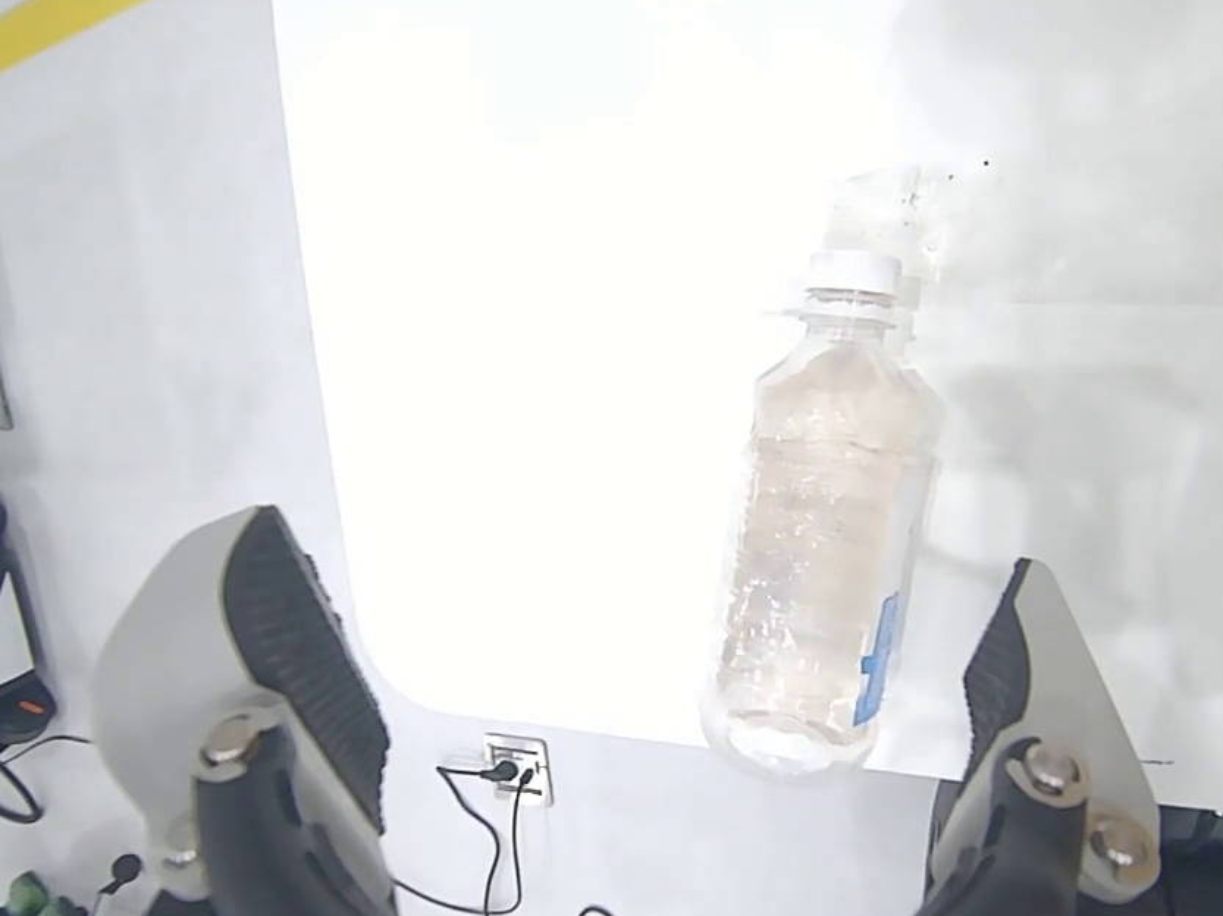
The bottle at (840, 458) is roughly 6.4 centimetres across.
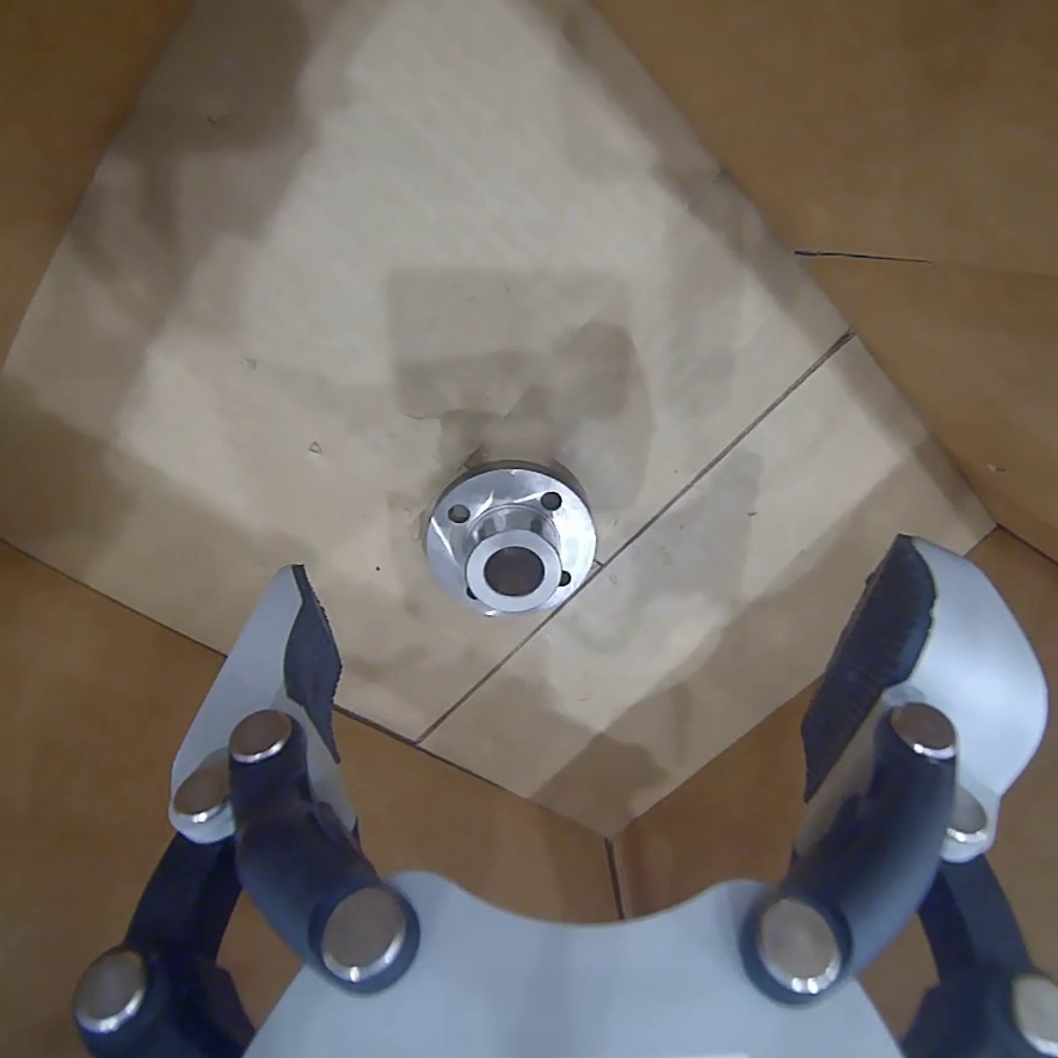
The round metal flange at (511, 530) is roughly 5.3 centimetres across.
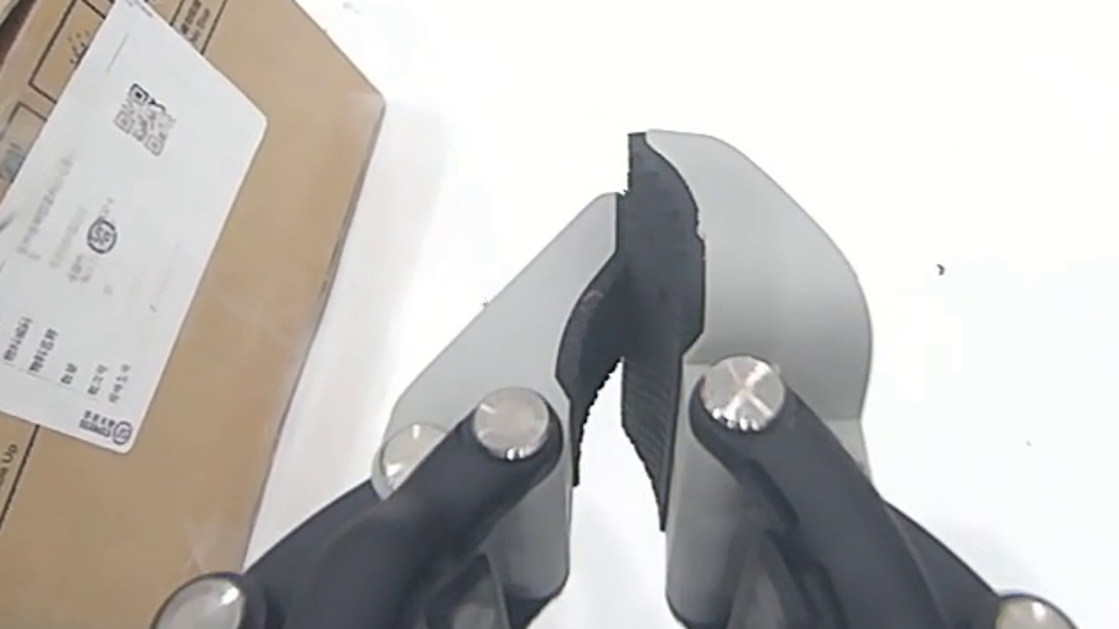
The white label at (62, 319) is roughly 6.8 centimetres across.
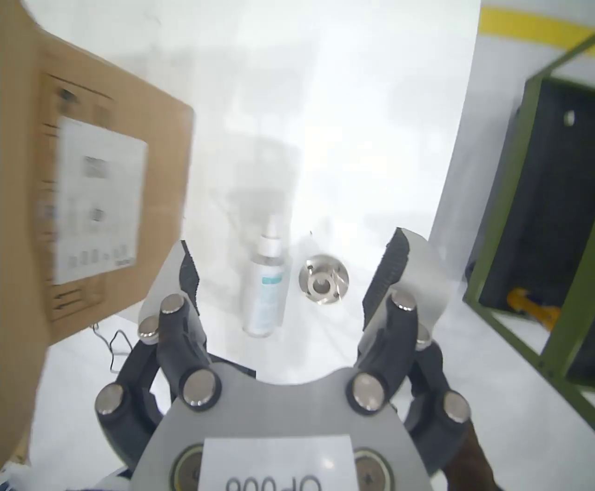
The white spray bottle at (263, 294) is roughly 3.8 centimetres across.
